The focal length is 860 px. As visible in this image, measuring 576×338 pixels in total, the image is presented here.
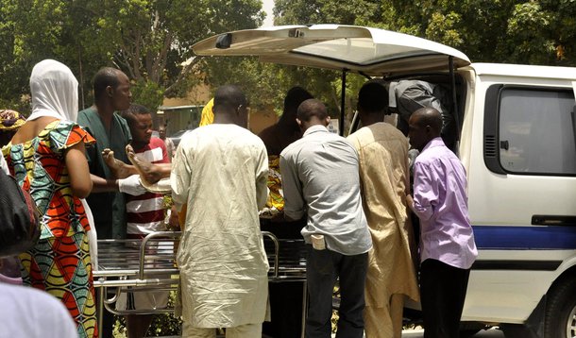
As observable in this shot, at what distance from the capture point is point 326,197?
5.20m

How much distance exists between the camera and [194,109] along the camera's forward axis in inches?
2110

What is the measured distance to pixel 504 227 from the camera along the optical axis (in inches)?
220

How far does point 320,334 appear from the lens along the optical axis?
5285mm

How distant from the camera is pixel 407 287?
5.60 m

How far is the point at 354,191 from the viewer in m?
5.27

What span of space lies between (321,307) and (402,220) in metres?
0.80

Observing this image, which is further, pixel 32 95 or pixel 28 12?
pixel 28 12

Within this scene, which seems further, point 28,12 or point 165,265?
point 28,12

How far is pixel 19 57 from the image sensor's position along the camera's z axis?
4359 centimetres

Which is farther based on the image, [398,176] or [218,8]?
[218,8]

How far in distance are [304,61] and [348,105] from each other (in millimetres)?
16816

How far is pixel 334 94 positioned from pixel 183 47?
17.7 meters

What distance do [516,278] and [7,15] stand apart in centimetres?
4338

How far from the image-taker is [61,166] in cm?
449

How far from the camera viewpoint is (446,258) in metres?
5.35

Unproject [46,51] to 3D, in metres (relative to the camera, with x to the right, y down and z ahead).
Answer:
(-11.90, -5.80, 42.56)

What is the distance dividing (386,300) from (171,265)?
1.39 m

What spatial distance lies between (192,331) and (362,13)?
2700 centimetres

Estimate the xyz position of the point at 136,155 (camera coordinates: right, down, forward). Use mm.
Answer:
(-980, -89, 5582)

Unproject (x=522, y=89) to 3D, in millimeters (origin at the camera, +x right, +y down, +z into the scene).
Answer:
(1576, -536, 5797)

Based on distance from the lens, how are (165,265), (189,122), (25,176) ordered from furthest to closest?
(189,122)
(165,265)
(25,176)

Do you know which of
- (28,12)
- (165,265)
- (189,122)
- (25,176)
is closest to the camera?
(25,176)
